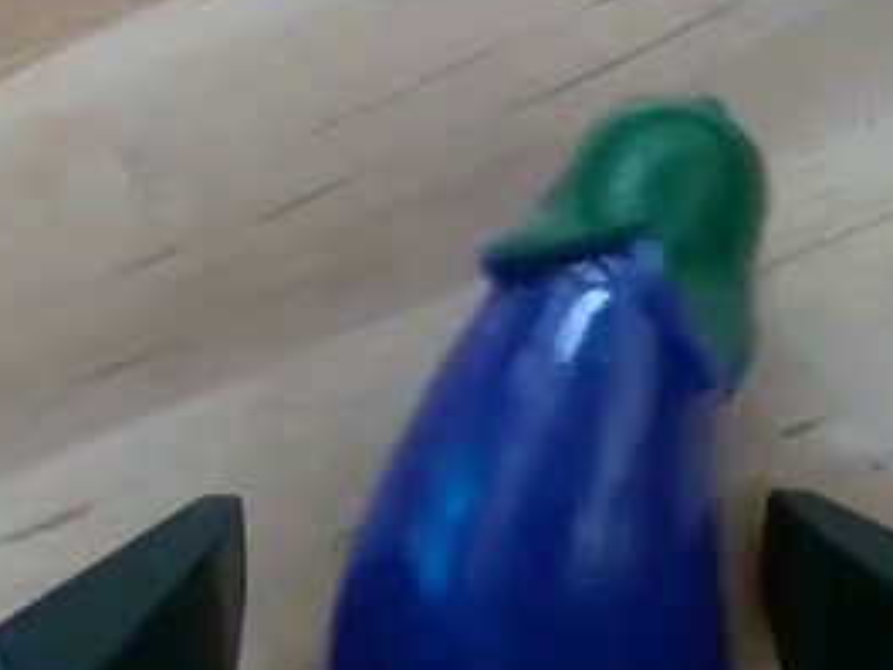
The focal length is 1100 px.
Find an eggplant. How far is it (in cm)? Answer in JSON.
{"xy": [546, 600], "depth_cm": 8.6}
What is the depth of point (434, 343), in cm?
12.0
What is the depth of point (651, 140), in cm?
9.7
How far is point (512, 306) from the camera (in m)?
0.094
